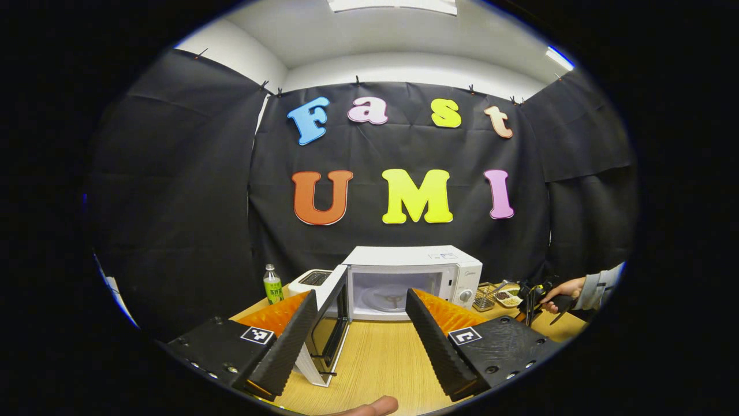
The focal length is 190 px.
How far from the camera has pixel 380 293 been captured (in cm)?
65.8

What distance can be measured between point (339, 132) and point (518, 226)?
45.75 inches

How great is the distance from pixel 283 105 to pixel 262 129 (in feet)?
0.741

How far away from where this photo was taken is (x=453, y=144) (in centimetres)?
86.2

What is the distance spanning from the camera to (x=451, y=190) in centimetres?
84.7

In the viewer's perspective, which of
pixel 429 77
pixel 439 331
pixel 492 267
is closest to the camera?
pixel 439 331

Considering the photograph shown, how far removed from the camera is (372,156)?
0.889 metres

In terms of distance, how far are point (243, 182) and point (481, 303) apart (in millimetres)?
1231

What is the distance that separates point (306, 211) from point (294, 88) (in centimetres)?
97.7

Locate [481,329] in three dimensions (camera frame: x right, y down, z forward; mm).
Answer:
(59, 69, 62)

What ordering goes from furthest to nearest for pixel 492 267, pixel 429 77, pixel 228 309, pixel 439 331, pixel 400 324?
pixel 429 77
pixel 492 267
pixel 228 309
pixel 400 324
pixel 439 331

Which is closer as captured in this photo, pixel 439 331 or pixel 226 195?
pixel 439 331

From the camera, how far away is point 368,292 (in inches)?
26.31

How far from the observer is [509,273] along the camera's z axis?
2.562 feet

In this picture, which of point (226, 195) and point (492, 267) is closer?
point (226, 195)

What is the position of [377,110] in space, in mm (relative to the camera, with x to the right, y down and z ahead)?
(55, -638, 894)

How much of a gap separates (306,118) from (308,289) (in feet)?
3.231

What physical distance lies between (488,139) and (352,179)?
826 mm

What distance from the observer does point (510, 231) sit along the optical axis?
0.793 metres

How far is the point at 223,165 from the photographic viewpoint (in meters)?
0.675

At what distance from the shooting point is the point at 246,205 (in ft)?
2.675

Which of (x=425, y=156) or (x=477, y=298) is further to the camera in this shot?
(x=425, y=156)

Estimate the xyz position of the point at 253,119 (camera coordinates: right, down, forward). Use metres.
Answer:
(-0.665, -0.608, 0.800)
